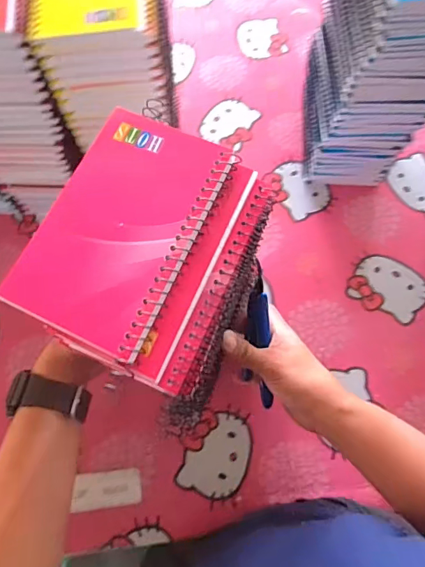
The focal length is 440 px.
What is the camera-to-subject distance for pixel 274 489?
1.572 feet

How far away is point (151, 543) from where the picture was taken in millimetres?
469

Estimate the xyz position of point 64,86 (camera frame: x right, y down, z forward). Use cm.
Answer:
(-12.0, -15.9, 33.2)

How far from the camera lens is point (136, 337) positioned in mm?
228

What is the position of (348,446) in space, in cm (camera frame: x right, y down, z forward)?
(10.4, 12.2, 36.9)

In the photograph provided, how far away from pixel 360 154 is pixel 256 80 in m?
0.21

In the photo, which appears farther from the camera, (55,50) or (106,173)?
(55,50)

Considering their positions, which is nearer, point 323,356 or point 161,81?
point 161,81

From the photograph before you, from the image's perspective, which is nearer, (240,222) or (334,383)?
(240,222)

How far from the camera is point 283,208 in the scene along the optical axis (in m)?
0.55

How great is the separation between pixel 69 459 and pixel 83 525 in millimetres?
142

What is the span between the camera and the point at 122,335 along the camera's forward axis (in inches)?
9.02

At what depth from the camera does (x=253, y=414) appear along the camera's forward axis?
494 millimetres

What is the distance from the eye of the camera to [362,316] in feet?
1.70

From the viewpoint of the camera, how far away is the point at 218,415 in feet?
1.62

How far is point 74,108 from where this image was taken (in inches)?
14.06

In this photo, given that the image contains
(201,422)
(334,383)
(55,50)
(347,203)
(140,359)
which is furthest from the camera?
(347,203)

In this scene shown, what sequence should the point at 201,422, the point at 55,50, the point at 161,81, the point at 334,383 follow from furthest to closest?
the point at 201,422, the point at 334,383, the point at 161,81, the point at 55,50

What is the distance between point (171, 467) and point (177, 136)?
14.09 inches

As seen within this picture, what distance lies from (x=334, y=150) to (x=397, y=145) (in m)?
0.06

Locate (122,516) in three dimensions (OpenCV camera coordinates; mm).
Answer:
(-90, 224, 475)

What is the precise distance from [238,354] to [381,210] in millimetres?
289

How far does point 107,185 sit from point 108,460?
0.34 meters
